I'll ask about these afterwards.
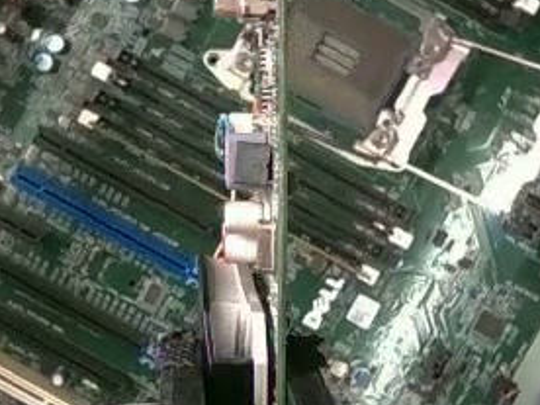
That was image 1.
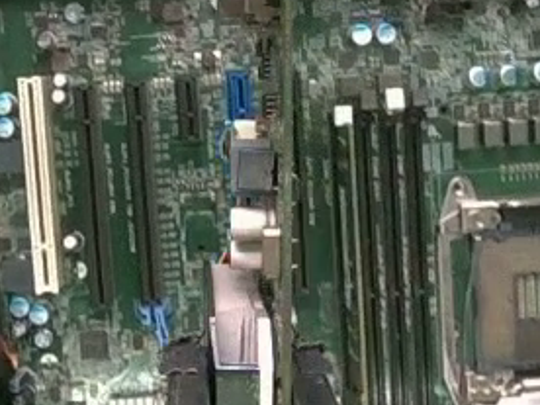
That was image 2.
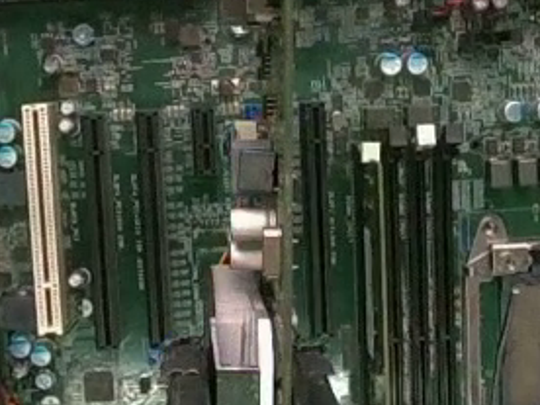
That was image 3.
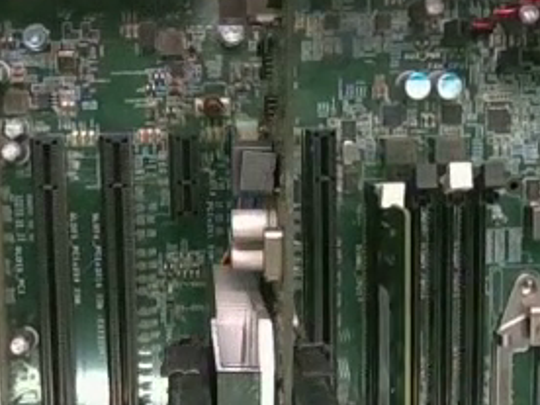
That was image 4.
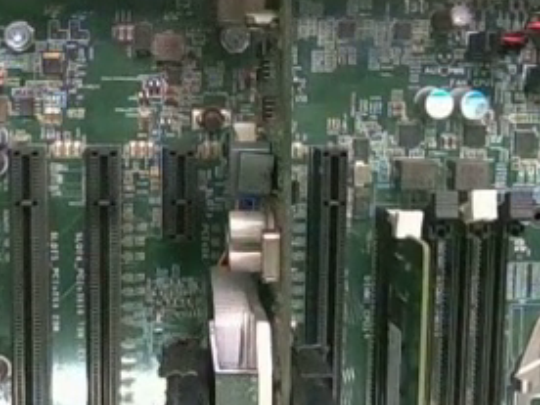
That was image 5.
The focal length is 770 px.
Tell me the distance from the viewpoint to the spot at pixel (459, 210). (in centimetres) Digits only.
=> 21.3
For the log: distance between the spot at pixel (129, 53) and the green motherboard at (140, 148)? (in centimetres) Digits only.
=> 2.6
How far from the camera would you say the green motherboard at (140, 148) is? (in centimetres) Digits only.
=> 20.8
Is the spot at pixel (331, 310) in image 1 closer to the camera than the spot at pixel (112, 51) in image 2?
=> no
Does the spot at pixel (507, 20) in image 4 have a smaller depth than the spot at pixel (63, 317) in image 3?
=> yes
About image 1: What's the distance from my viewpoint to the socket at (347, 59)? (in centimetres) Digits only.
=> 34.6
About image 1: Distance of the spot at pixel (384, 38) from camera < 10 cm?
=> no
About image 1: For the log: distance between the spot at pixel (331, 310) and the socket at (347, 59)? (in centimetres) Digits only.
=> 11.3
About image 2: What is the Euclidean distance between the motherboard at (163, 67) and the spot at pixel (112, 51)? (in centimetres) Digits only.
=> 2.1
